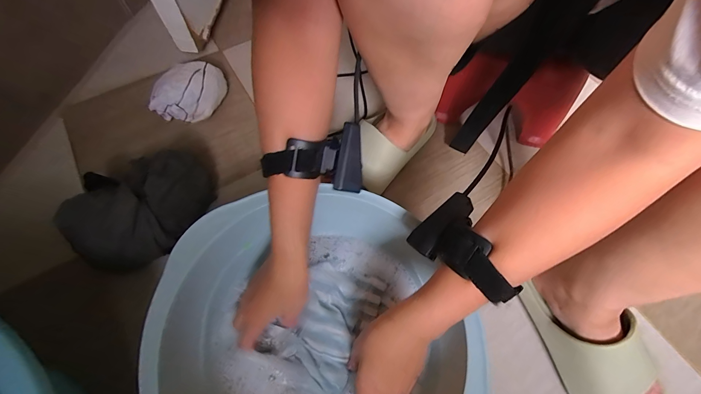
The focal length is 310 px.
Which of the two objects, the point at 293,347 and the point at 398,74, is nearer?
the point at 398,74

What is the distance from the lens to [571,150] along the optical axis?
0.210m

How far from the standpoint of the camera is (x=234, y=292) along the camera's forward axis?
1.270 ft

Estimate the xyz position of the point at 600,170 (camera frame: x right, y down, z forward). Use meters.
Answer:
(0.158, -0.017, 0.196)

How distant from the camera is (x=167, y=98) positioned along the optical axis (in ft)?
1.626

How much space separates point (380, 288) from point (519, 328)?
0.203 m

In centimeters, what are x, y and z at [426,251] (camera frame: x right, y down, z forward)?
(7.0, 5.1, 28.8)

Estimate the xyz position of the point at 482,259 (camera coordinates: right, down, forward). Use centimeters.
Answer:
(10.1, 4.8, 23.8)

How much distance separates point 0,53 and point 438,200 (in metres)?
0.662

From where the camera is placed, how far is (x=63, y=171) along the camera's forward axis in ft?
1.694

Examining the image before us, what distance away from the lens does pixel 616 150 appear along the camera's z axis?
190 mm

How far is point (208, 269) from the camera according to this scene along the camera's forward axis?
0.348 meters

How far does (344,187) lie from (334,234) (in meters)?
0.126

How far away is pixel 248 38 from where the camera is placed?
26.52 inches

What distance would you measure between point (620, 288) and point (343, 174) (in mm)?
277

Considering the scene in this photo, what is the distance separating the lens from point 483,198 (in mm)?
498

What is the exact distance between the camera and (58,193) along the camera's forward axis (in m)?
0.533

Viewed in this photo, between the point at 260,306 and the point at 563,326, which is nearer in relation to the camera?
the point at 260,306

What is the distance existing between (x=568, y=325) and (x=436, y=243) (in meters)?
0.216

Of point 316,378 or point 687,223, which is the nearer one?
point 687,223

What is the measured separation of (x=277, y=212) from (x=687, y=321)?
54.5cm

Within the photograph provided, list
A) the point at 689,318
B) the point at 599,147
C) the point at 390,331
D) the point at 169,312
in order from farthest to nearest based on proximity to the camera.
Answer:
the point at 689,318 → the point at 169,312 → the point at 390,331 → the point at 599,147

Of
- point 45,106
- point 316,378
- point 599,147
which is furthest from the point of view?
point 45,106
